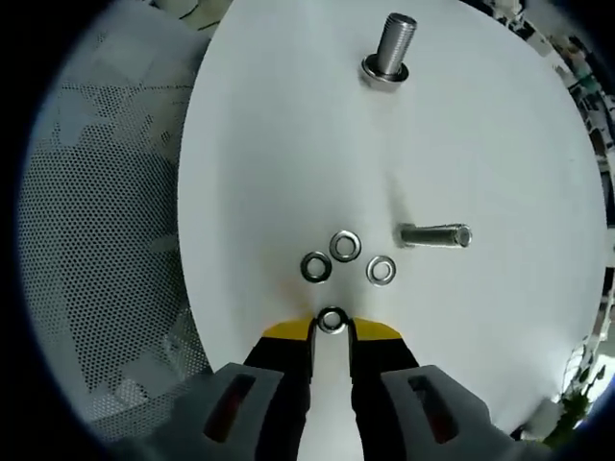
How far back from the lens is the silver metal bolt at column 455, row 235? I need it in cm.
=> 6.6
